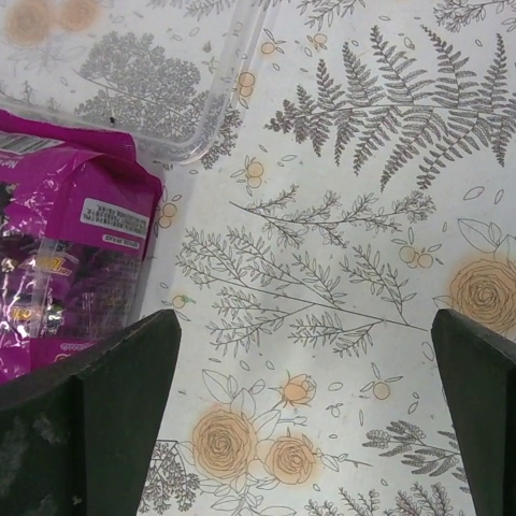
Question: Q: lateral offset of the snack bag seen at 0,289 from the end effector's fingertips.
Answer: 15 centimetres left

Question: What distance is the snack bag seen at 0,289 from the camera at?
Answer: ~23 centimetres

